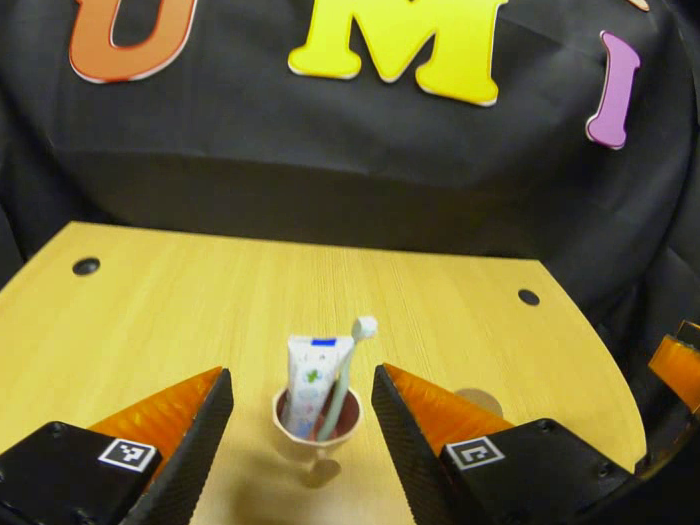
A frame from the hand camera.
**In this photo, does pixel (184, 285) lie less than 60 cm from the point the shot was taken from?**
yes

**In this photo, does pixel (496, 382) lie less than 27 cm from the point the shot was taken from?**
no

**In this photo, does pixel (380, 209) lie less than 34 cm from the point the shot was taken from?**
no

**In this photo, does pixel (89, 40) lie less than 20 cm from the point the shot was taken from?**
no

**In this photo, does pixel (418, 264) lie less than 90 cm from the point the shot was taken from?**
yes

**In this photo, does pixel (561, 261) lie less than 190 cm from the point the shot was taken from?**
yes

